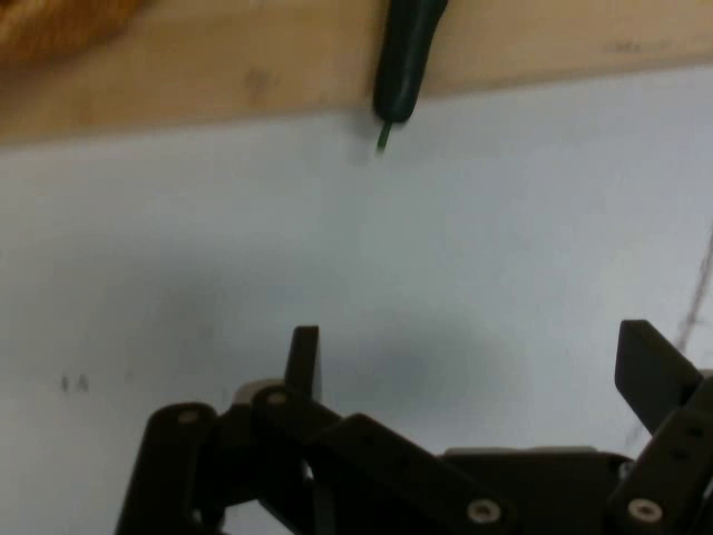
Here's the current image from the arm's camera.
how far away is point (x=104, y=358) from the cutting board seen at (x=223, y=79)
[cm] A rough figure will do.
Around 14 centimetres.
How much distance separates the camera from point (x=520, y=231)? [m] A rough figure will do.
Around 0.31 metres.
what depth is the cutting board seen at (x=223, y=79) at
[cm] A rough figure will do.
Around 32 centimetres.
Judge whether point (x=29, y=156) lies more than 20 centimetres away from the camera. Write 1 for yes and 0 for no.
1
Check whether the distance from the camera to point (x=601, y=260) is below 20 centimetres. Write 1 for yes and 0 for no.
0
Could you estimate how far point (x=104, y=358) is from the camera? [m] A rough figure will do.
Around 0.32 metres.
